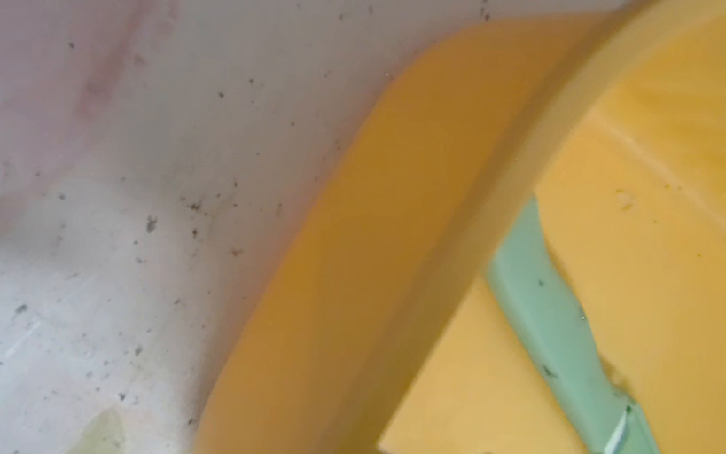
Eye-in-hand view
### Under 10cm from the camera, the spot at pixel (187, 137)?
No.

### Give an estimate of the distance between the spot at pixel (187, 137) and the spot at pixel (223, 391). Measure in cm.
Roughly 5.5cm.

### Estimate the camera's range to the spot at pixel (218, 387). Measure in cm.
Roughly 14.2cm.

